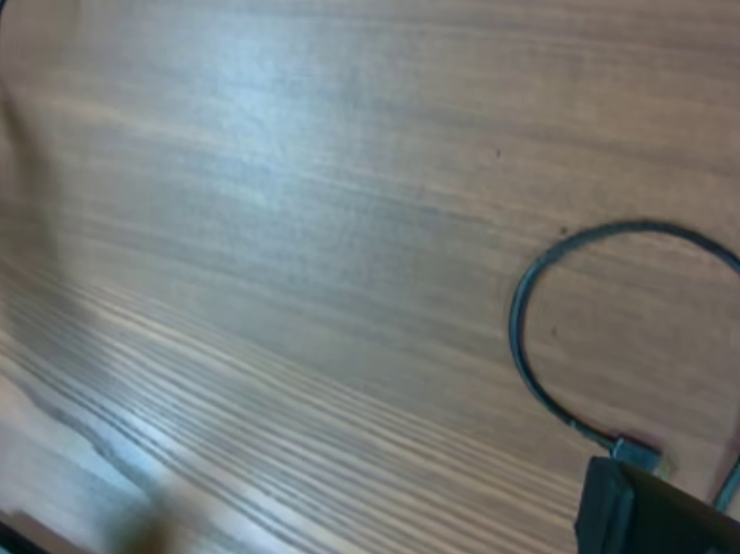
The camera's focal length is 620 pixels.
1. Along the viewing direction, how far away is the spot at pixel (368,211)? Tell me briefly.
Close to 0.400 meters.
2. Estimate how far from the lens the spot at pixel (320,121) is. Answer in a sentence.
It's 0.411 meters away.
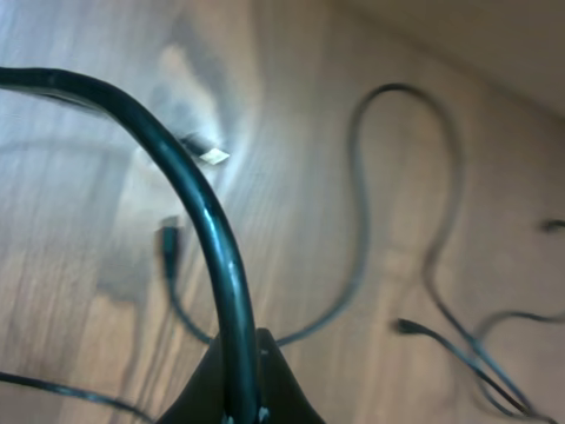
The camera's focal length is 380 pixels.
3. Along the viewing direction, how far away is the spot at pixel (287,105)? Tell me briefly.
Close to 0.372 meters.
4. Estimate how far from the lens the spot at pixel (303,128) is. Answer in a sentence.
It's 0.378 meters away.
